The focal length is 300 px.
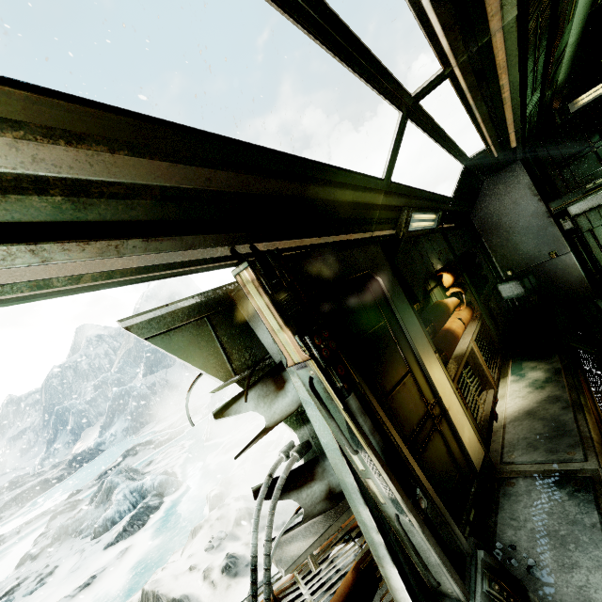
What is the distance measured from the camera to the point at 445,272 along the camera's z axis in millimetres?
5172

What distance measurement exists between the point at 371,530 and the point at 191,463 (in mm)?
14505

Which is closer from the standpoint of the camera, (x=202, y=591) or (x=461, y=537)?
(x=461, y=537)

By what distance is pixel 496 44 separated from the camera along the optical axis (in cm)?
252

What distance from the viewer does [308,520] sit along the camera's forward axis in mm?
2145

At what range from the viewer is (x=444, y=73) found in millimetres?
2574

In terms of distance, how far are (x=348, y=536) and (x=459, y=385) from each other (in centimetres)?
212

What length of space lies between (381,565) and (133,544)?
9.21 meters

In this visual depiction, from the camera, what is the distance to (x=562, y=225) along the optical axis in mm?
7688

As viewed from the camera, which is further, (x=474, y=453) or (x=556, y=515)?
(x=474, y=453)

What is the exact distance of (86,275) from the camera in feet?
3.76

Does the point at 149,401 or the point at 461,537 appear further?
the point at 149,401

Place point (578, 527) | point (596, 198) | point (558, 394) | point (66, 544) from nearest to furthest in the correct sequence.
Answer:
point (578, 527), point (558, 394), point (596, 198), point (66, 544)

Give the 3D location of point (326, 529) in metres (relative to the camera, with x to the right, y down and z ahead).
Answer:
(0.17, 1.54, 2.03)

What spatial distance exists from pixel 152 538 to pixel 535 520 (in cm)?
945

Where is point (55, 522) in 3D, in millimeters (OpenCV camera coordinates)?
(-10710, 9682, 13156)

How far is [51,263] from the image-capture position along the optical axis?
3.43 feet

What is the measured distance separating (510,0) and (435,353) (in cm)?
282

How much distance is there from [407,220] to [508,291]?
5536 millimetres

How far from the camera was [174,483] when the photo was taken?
1052 cm

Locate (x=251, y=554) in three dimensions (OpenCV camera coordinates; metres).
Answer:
(-0.31, 1.61, 1.91)

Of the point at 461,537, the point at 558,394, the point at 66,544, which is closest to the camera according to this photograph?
the point at 461,537

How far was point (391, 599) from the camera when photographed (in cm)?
217
